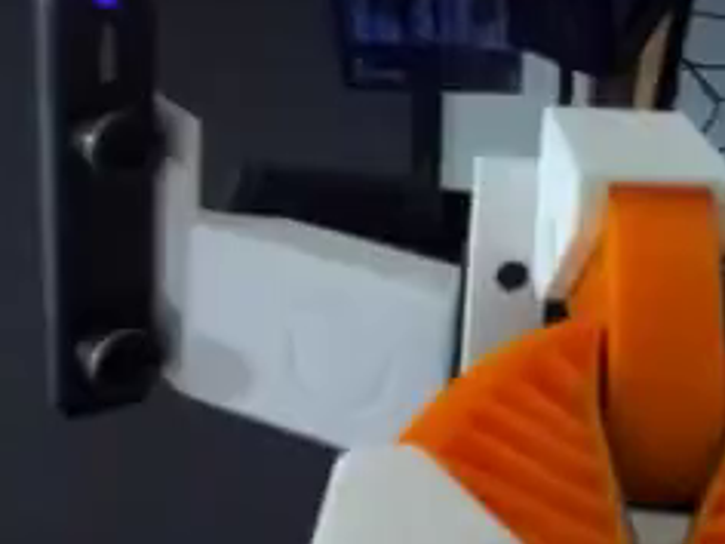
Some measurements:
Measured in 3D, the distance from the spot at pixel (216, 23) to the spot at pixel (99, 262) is 8 feet.
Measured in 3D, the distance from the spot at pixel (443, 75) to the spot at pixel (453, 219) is 7 feet.
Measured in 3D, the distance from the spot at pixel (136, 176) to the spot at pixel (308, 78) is 7 feet.
